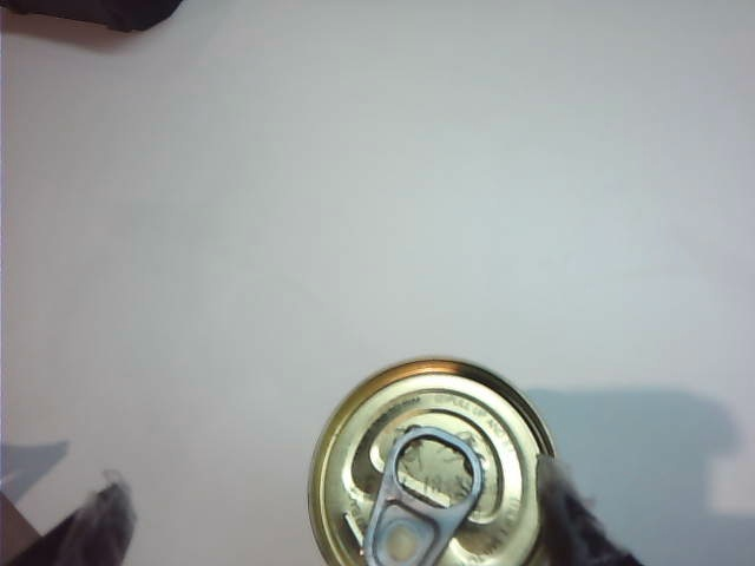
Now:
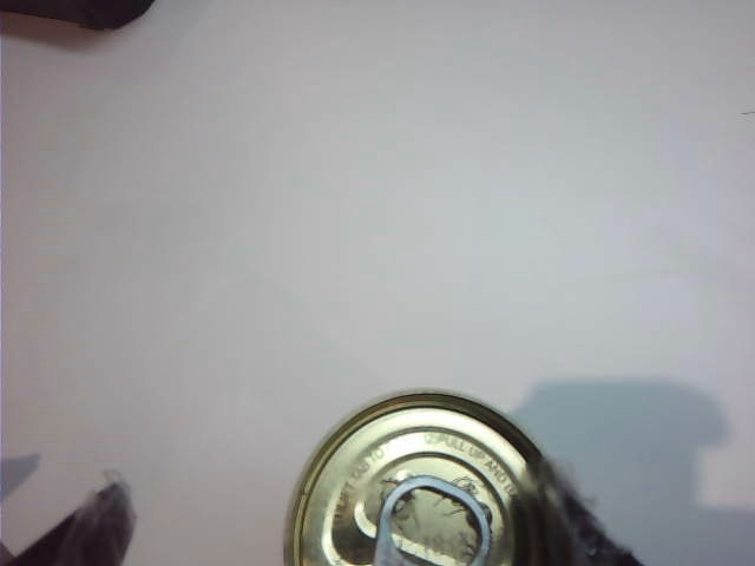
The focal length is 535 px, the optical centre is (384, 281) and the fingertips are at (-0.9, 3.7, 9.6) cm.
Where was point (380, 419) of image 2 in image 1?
[399, 382]
